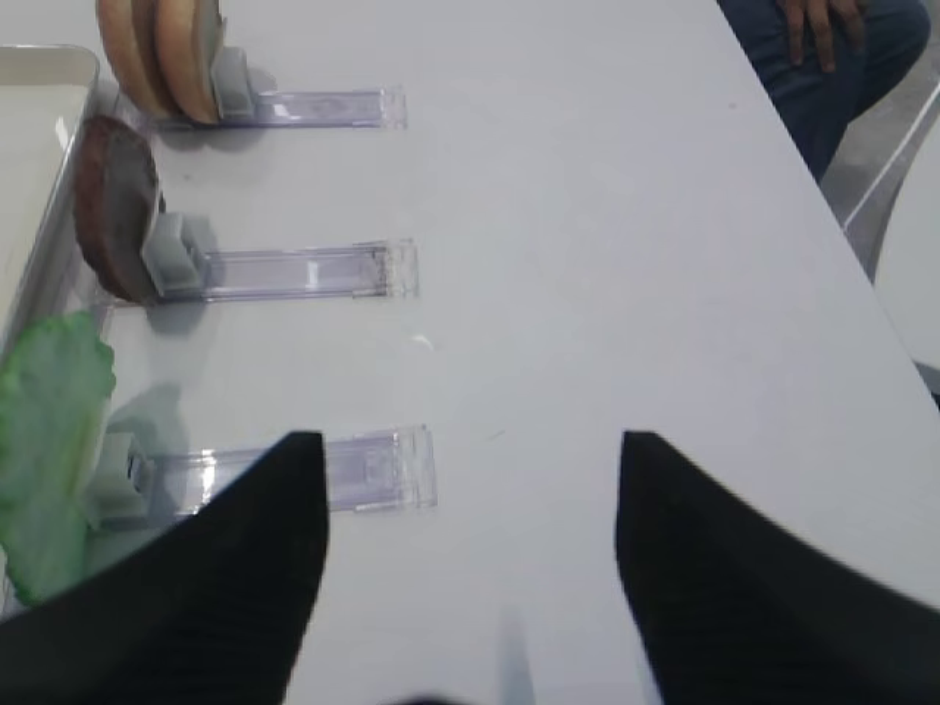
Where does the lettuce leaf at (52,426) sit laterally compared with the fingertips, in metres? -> Left: 0.153 m
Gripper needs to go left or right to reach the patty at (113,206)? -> Left
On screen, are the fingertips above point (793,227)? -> No
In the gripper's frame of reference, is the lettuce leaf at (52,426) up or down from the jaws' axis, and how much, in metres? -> Down: 0.062 m
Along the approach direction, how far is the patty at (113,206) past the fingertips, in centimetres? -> 22.3 cm
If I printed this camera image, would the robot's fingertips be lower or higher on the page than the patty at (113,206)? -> Lower
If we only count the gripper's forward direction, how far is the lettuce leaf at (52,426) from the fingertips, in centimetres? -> 13.0 cm
